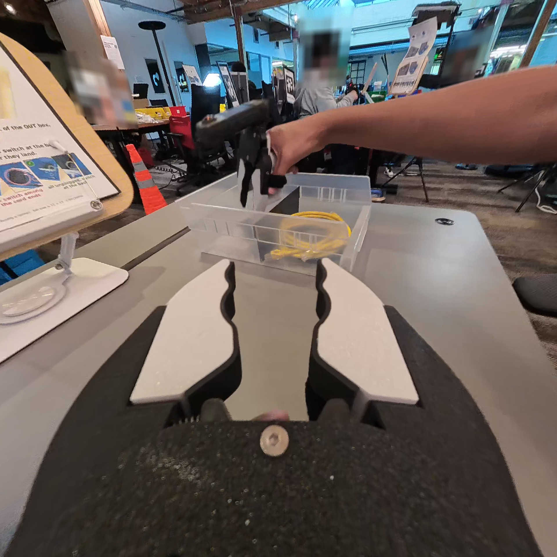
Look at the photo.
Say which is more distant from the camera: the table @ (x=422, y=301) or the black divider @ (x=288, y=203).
the black divider
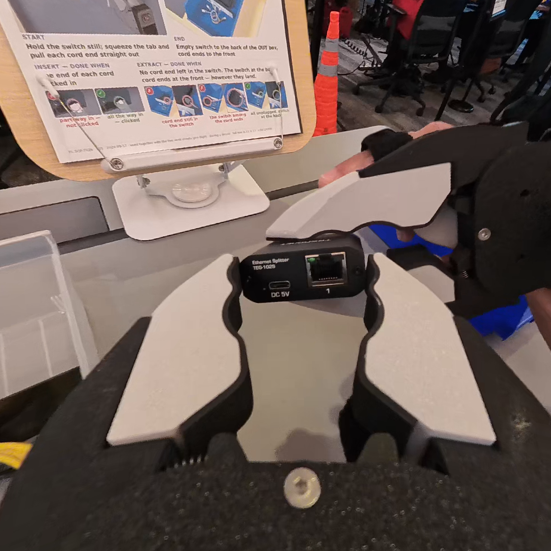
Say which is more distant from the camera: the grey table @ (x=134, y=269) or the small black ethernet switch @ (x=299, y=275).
the grey table
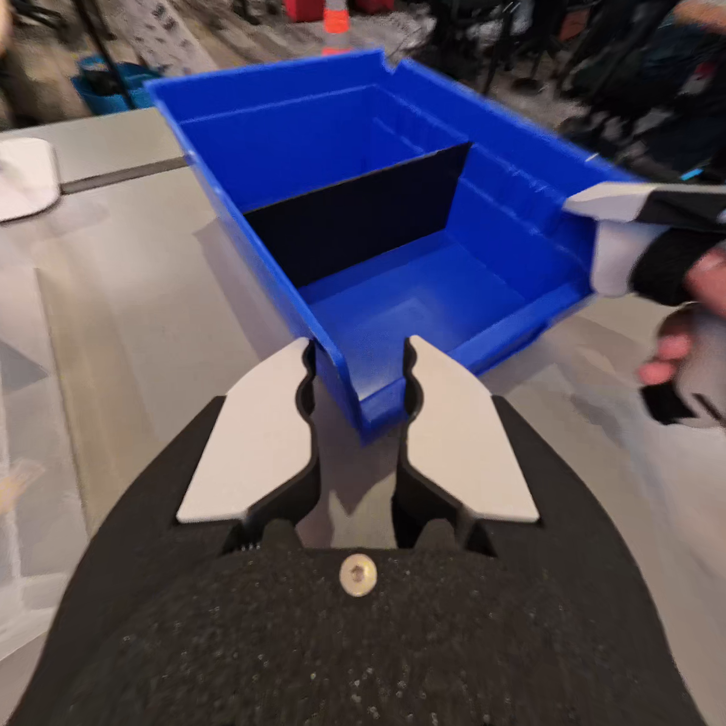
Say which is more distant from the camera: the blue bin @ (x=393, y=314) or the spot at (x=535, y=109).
the spot at (x=535, y=109)
